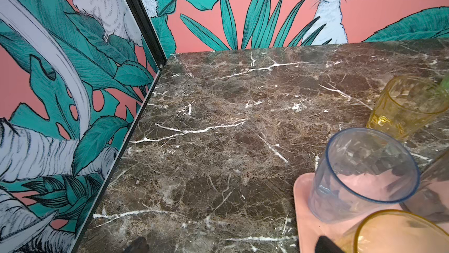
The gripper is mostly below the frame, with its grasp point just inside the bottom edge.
By how much, and which way, is the short yellow faceted tumbler located at 398,107 off to the side of the gripper (cm)? Leave out the unit. Positive means right.
Answer:
27.5
Is the short yellow faceted tumbler located at 398,107 beyond where the jaws end up after a 30 centimeters advance along their pointing direction? Reply YES or NO.
Answer:
NO
Where is the short yellow faceted tumbler located at 398,107 vertically relative to where my hand is pointing, in the wrist camera image (cm)? Leave out the unit. Positive means down.
Answer:
-1.0
